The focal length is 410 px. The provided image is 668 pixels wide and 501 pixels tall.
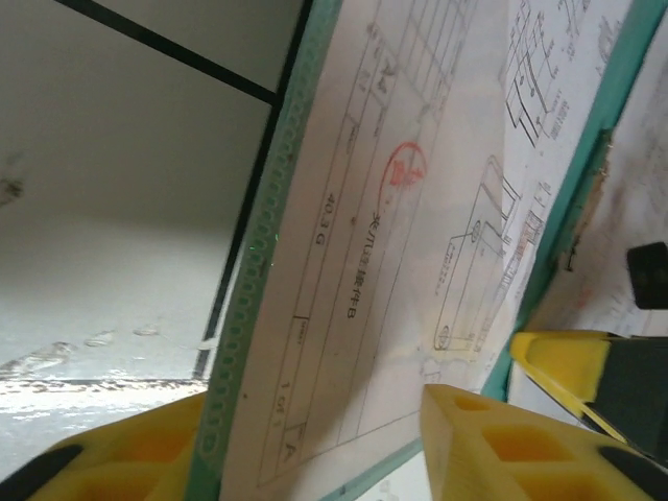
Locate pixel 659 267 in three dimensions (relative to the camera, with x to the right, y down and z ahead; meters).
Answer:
(0.207, 0.009, 0.259)

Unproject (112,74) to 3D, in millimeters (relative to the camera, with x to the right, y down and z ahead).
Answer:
(-57, -46, 105)

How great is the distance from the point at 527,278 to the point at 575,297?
3.17 inches

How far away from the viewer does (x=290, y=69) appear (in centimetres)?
13.2

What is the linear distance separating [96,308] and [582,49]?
26.6 centimetres

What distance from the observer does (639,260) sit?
271mm

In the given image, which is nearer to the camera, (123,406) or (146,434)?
(146,434)

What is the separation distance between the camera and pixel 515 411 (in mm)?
76

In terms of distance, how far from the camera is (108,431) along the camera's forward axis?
0.226 feet

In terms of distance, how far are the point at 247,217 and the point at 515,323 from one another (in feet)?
0.64

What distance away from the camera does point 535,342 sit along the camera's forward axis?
0.777 feet

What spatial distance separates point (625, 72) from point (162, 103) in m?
0.29

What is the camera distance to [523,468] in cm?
5.9

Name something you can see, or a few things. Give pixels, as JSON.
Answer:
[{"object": "sheet", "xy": [418, 209]}]

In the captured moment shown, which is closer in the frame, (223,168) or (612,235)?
(223,168)

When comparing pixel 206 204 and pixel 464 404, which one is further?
pixel 206 204

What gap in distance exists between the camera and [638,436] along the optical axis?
0.651 ft

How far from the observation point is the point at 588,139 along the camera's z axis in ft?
0.84
